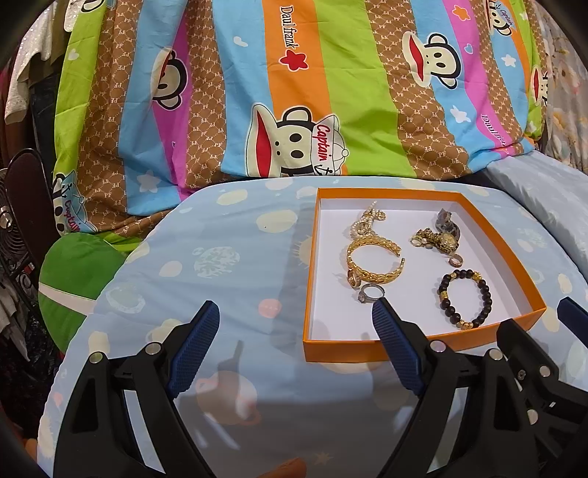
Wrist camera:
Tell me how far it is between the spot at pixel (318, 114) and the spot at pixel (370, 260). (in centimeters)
36.4 centimeters.
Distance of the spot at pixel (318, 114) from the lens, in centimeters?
43.2 centimeters.
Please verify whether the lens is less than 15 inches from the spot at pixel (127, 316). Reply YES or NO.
YES.
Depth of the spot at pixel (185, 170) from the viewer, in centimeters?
48.8 centimeters.
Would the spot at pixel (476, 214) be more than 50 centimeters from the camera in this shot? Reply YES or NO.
NO.
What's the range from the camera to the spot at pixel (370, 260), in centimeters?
21.1 centimeters.
